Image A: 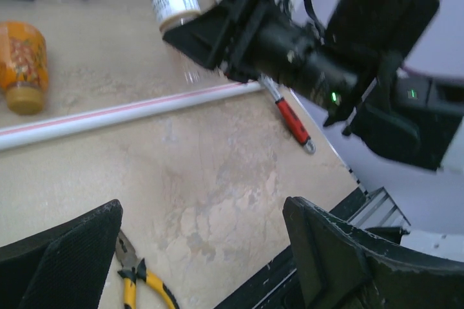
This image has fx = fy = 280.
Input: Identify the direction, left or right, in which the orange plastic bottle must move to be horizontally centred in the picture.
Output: Right.
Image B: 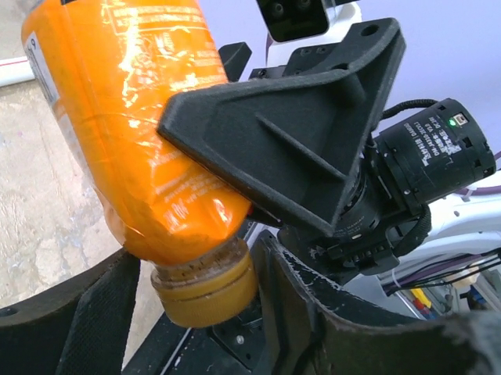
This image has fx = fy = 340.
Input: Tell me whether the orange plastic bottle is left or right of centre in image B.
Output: Left.
